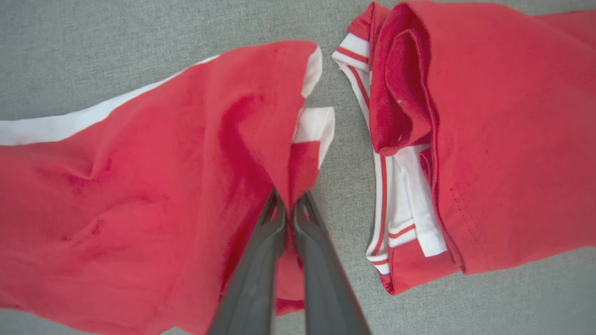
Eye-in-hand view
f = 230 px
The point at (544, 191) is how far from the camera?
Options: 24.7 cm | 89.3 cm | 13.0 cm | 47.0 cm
13.0 cm
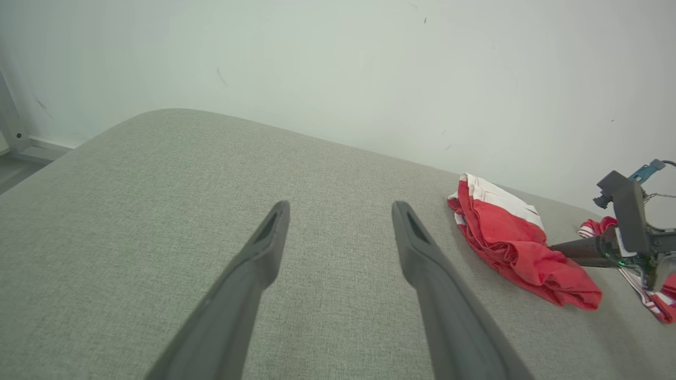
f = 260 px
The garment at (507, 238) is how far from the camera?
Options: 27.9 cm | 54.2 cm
27.9 cm
